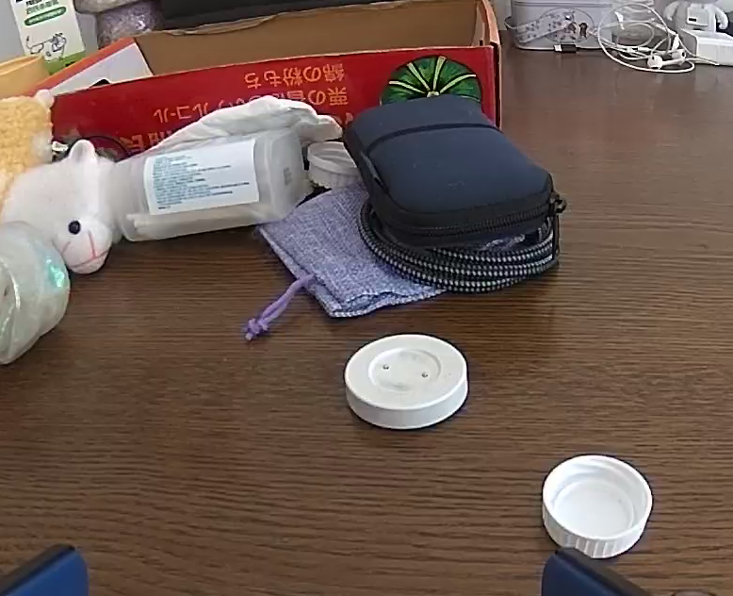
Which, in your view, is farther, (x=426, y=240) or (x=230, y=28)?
(x=230, y=28)

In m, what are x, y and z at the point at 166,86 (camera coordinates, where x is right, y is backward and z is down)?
(-0.120, -0.405, -0.132)

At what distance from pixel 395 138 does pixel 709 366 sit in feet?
0.54

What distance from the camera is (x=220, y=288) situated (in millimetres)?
310

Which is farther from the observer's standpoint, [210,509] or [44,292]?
[44,292]

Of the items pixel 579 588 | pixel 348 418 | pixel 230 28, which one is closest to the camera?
pixel 579 588

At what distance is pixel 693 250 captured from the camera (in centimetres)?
30.3

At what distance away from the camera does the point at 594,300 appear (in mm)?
274

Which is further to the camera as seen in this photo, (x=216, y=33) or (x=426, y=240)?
(x=216, y=33)

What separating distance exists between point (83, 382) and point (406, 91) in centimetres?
24.3

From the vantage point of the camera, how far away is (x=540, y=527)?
7.10 inches

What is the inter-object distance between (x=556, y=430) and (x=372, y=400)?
0.194ft

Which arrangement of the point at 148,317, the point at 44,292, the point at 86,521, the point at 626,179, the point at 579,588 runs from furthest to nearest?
the point at 626,179, the point at 148,317, the point at 44,292, the point at 86,521, the point at 579,588

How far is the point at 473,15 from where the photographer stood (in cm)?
57.0

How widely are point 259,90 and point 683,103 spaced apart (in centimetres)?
33.5

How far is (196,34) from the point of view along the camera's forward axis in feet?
1.99

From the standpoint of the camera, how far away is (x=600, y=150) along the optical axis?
0.42 metres

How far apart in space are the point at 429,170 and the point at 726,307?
13.5 cm

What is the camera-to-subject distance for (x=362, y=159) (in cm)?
30.9

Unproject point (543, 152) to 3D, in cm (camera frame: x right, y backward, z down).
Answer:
(10.9, -42.0, -9.1)

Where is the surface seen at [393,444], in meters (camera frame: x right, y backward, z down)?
(0.008, -0.214, 0.045)

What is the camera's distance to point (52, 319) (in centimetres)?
27.4

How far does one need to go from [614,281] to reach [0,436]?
0.26 m
